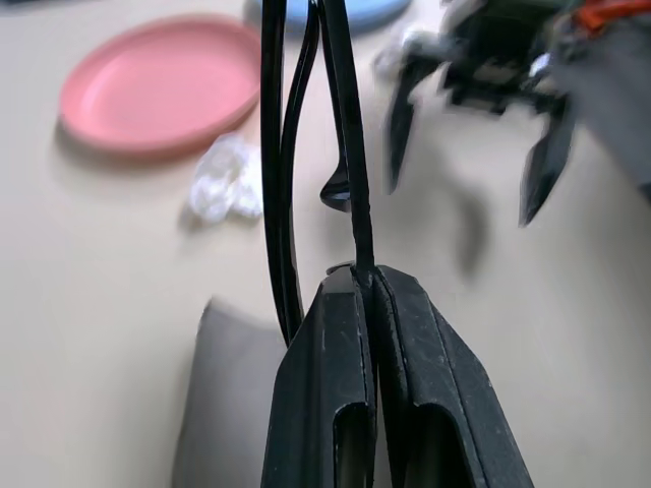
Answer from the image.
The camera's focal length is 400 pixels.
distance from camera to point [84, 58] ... 38.7 centimetres
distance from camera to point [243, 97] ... 34.3 centimetres
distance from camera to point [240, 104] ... 33.7 centimetres
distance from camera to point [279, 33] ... 9.5 centimetres
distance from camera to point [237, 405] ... 20.9 centimetres
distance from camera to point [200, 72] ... 37.3 centimetres
